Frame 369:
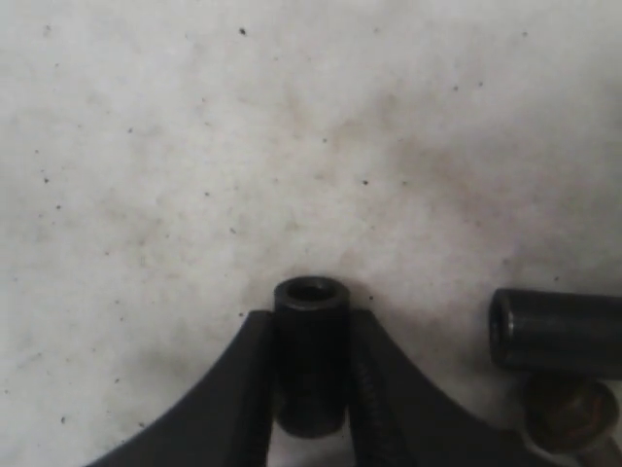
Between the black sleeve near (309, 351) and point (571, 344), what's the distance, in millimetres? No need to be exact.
Roughly 54 millimeters.

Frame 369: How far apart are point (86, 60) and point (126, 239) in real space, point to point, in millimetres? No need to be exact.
Around 45 millimeters, point to point.

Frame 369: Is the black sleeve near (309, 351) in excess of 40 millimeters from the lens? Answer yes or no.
Yes

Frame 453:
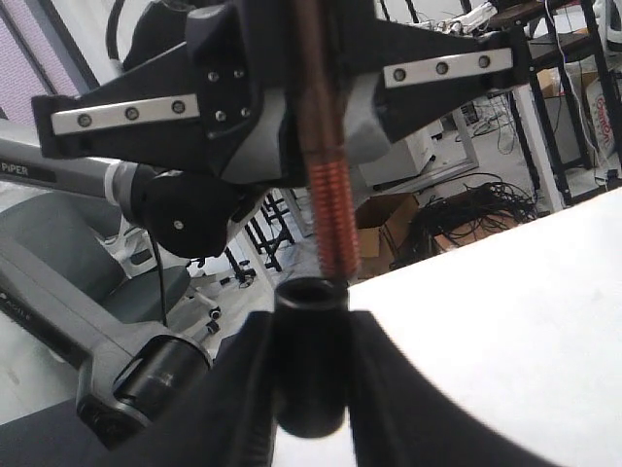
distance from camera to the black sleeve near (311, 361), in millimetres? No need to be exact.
The black sleeve near (311, 361) sits about 104 millimeters away.

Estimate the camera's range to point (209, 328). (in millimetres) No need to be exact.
It's roughly 2496 millimeters from the lens.

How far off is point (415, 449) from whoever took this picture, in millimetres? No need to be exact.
63 millimeters or so.

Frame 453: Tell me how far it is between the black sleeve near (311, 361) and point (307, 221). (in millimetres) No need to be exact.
About 3146 millimeters apart.

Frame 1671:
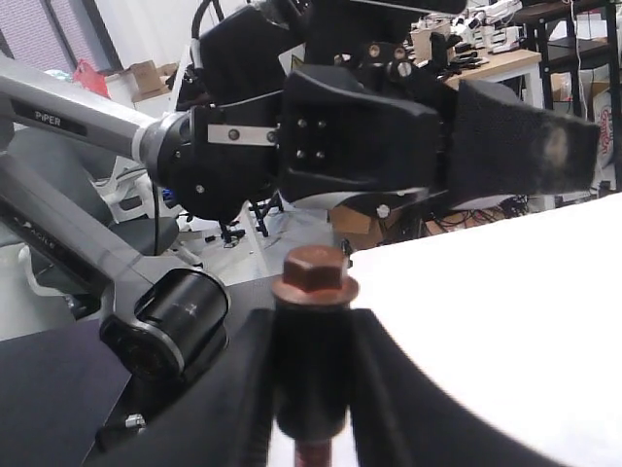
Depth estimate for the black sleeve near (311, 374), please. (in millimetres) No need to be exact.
It's roughly 104 millimeters from the lens.

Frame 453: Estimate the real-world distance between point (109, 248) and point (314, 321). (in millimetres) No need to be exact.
Somewhere around 2561 millimeters.

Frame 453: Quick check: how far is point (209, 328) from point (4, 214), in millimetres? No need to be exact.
I'd say 1091 millimeters.

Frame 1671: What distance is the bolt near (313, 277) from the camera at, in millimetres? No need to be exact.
Roughly 104 millimeters from the viewpoint.

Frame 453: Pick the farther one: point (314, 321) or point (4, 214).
Point (4, 214) is more distant.

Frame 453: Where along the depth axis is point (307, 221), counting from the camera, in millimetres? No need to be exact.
I'd estimate 3249 millimeters.

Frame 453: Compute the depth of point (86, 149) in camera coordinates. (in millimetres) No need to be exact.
Point (86, 149) sits about 159 millimeters away.

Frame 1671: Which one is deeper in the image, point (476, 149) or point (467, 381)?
Point (467, 381), I'd say.

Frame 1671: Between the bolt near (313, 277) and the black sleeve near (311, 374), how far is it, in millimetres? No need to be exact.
Approximately 21 millimeters.

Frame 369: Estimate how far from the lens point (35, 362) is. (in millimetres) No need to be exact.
135 millimeters or so.

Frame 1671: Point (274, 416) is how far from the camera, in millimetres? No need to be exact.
About 110 millimeters from the camera.

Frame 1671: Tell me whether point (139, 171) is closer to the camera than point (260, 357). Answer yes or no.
No

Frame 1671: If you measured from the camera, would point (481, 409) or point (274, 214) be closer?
Point (481, 409), it seems.

